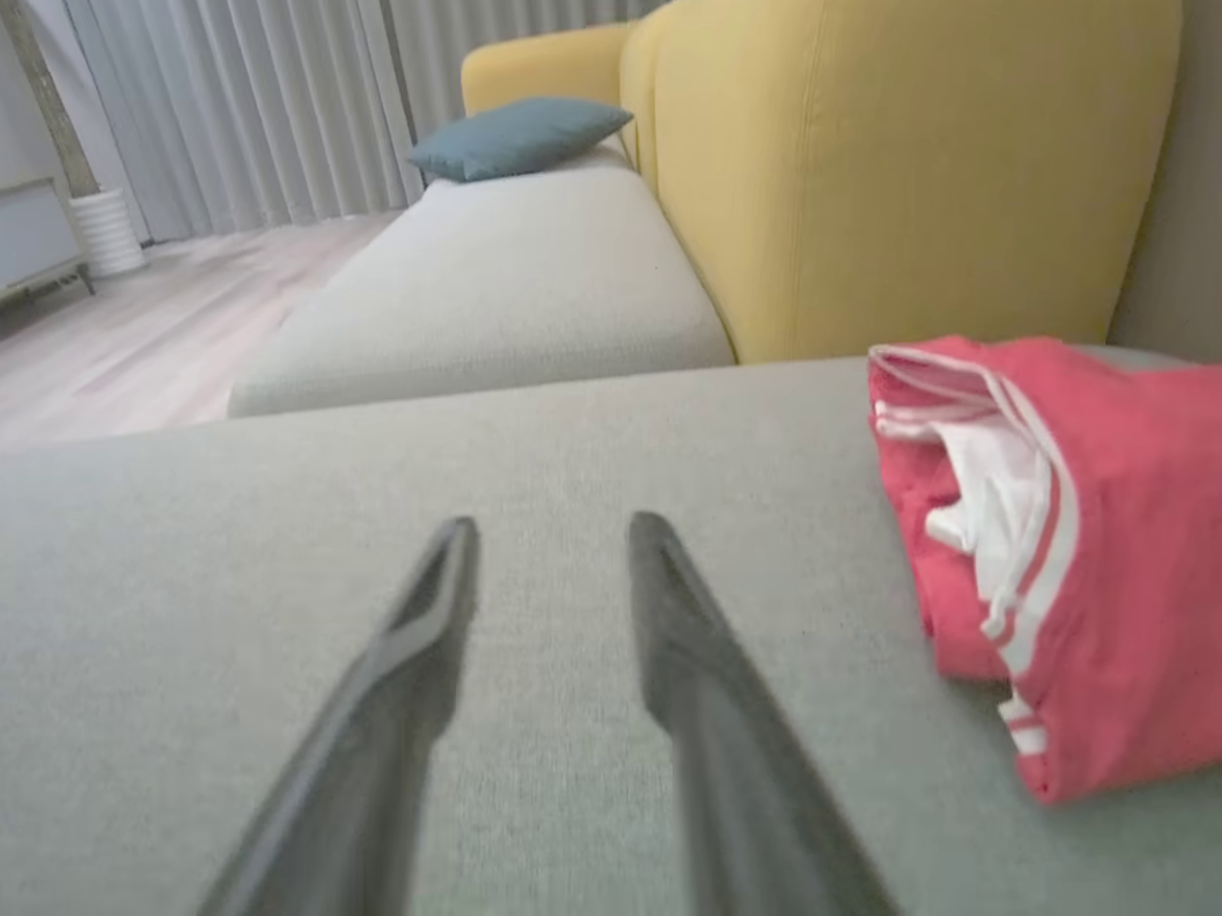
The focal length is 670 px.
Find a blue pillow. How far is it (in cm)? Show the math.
Pixel: (516, 140)
Edges: (423, 170), (615, 107)
Size in the image = √((615 - 423)² + (170 - 107)²) = 202 px
True size ≈ 52.7 cm
Distance = focal length × true size / size in the image = 670 × 52.7 / 202 = 174.8 cm
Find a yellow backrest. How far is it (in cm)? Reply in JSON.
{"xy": [912, 88], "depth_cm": 48.2}
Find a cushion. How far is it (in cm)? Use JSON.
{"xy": [521, 284], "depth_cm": 76.4}
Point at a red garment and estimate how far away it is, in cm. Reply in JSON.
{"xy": [1188, 600], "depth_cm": 19.3}
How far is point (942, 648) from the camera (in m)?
0.218
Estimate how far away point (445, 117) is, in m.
3.428
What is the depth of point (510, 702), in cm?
25.0
